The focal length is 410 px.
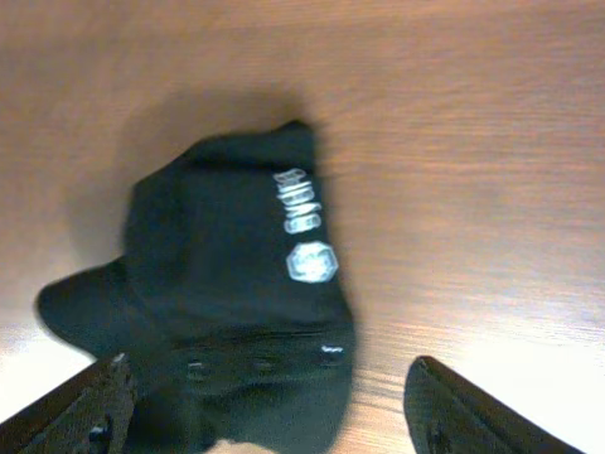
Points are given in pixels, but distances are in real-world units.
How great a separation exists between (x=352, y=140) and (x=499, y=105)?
92 millimetres

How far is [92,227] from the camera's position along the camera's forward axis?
0.330 m

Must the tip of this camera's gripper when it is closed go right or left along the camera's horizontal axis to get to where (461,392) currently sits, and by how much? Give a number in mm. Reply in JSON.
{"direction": "right", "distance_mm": 36}

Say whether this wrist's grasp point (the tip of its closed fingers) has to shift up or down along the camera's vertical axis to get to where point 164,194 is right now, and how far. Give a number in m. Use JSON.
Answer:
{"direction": "up", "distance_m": 0.056}

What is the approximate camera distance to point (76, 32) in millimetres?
312

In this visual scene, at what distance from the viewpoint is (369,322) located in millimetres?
296

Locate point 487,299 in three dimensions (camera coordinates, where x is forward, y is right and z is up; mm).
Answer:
(280, 121, -48)

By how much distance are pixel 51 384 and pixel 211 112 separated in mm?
290

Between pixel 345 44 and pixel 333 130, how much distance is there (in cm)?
5.7

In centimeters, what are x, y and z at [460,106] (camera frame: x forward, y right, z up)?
(26.9, 10.0, 7.7)

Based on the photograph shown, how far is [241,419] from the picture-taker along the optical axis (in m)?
0.291

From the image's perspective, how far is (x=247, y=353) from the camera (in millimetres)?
276

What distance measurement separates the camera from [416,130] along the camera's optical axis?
275 mm

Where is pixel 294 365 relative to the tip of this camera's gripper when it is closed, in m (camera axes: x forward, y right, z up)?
(0.180, 0.002, -0.058)

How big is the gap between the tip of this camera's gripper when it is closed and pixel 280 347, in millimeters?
184

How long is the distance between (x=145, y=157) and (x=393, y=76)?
193 millimetres

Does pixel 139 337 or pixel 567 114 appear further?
pixel 139 337

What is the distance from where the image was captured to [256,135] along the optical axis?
269 millimetres

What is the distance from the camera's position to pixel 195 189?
0.260m

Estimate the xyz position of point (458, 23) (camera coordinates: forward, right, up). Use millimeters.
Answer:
(263, 97, 128)

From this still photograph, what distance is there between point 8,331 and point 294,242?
0.999 ft

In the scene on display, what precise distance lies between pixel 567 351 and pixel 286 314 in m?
0.181

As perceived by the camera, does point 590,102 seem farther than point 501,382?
No

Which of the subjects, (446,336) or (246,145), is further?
(446,336)

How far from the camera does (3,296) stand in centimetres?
35.7
